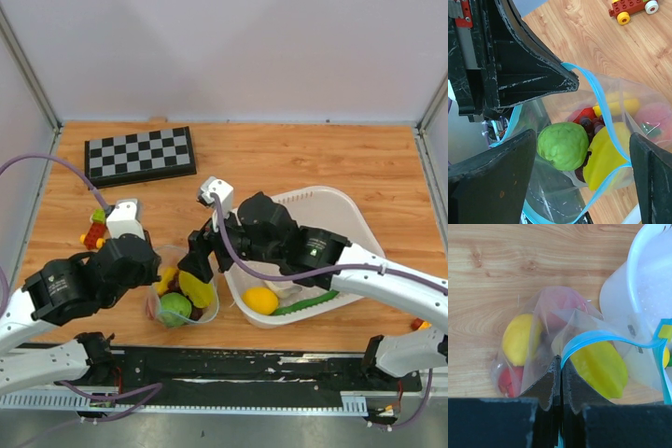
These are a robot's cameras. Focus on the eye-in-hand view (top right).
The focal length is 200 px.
[INFO] the yellow ridged fruit @ column 604, row 156 horizontal side vs hand: Right.
[INFO] fingers to the green fruit @ column 563, row 145 forward along the tool axis: 5.2 cm.
[INFO] the green fruit @ column 563, row 145 horizontal offset from tool tip: Left by 2.9 cm.
[INFO] end effector to the yellow ridged fruit @ column 604, row 156 axial: 4.1 cm.
